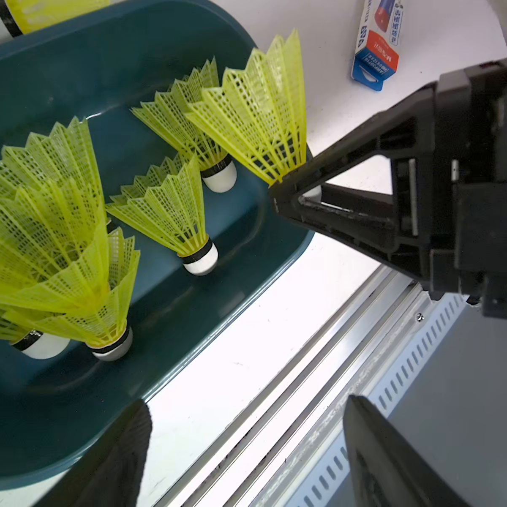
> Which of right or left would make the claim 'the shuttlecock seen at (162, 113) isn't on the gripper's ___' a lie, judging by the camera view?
left
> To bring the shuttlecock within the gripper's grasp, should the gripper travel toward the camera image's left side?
yes
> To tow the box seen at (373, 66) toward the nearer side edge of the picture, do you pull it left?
no
